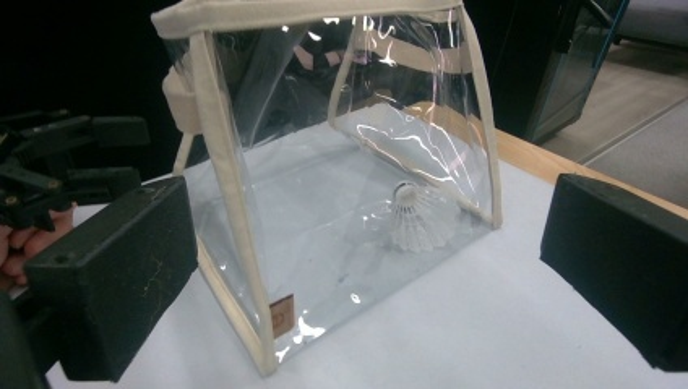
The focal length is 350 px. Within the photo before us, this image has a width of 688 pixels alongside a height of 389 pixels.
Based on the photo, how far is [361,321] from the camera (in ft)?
0.866

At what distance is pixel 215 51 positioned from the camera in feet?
0.477

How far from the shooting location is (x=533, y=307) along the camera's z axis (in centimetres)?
27.1

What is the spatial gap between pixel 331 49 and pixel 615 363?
0.359 m

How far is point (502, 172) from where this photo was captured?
40.9cm

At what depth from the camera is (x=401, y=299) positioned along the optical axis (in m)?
0.278

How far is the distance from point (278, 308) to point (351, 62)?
0.920 ft

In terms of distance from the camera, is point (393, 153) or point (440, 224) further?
point (393, 153)

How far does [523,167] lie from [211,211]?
38.2 cm

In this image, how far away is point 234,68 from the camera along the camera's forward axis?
29.2 centimetres

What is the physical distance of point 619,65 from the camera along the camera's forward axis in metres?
2.675

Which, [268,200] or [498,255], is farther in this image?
[268,200]

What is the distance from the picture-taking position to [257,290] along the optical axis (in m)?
0.196

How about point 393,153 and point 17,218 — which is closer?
point 17,218

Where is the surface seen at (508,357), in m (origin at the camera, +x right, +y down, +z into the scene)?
(0.113, 0.112, 0.241)

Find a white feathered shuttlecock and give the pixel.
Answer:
(416,218)

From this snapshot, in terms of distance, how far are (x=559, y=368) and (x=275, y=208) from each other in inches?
10.82

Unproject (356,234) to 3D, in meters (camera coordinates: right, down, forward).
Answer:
(0.012, 0.038, 0.335)
